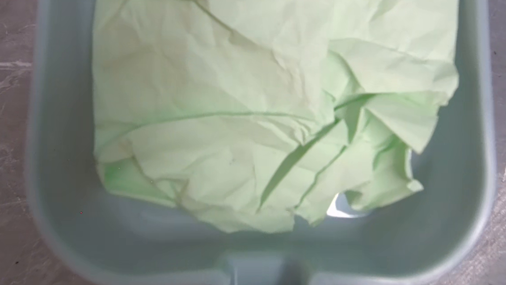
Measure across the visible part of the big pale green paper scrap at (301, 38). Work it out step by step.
Actual size ~ 10.7 cm
Edges: (93, 38), (455, 38)
Size in the image = 455 - 93 = 362 px
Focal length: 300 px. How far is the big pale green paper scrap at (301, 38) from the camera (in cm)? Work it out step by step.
Depth = focal length * actual size / size in the image = 300 * 10.7 / 362 = 8.9 cm
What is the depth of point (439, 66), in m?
0.09
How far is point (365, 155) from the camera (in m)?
0.09
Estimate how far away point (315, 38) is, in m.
0.08
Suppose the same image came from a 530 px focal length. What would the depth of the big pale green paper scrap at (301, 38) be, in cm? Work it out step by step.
Depth = focal length * actual size / size in the image = 530 * 10.7 / 362 = 15.7 cm
